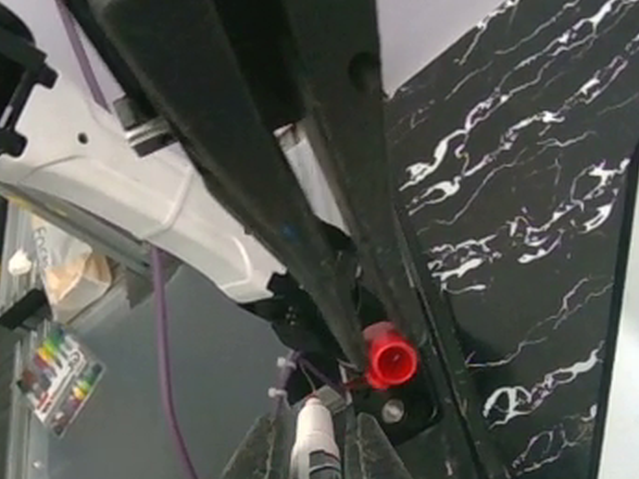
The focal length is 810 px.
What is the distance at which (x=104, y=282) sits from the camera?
100.4 cm

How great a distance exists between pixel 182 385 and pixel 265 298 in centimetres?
29.8

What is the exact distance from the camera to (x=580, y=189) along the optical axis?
60.7 centimetres

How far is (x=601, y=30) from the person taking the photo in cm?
67.2

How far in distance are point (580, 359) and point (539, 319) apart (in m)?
0.05

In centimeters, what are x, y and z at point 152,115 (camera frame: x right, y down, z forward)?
(-4.7, -3.5, 23.3)

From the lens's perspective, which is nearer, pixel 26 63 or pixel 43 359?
pixel 26 63

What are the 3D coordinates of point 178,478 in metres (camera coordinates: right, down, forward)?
(-0.135, 0.228, 0.748)

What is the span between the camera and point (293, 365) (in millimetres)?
701

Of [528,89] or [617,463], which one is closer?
[617,463]

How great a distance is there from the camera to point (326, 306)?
211 mm

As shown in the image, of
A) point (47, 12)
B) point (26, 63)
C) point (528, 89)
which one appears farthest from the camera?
point (47, 12)

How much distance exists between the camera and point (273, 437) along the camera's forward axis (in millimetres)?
124

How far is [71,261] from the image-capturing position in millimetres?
997

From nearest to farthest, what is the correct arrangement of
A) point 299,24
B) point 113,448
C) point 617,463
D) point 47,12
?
point 299,24 → point 617,463 → point 47,12 → point 113,448

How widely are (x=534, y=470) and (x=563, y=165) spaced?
24.3 cm

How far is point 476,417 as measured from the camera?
1.854 ft

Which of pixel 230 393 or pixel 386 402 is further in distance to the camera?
pixel 230 393

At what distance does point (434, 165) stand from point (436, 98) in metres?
0.08

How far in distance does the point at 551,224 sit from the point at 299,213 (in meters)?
0.45

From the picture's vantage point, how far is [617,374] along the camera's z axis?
0.37 m

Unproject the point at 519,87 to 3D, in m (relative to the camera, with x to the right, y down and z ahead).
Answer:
(0.172, -0.129, 0.703)

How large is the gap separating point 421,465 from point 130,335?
45.6cm
